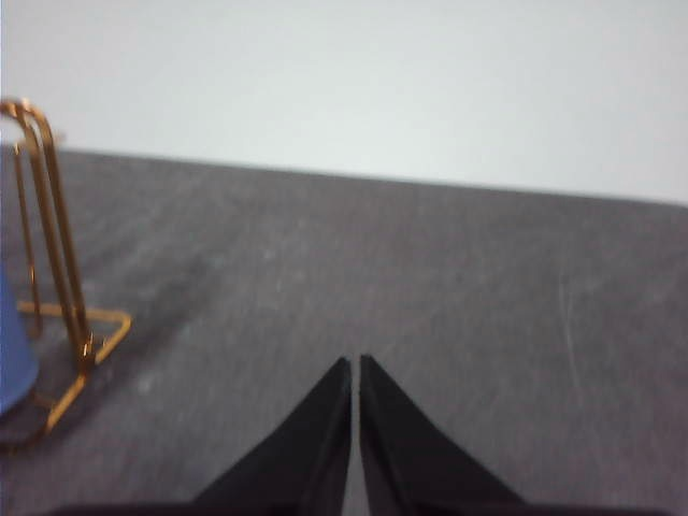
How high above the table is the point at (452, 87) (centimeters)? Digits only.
13.3
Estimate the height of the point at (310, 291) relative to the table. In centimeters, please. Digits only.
0.0
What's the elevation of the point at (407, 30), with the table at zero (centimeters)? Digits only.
19.6
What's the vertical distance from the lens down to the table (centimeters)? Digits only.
22.6
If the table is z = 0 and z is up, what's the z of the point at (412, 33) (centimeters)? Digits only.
19.4
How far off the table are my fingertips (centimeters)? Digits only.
14.2
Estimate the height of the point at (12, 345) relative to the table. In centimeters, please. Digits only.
5.7
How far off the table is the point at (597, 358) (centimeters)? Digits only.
0.0
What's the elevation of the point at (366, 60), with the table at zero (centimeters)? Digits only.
15.8
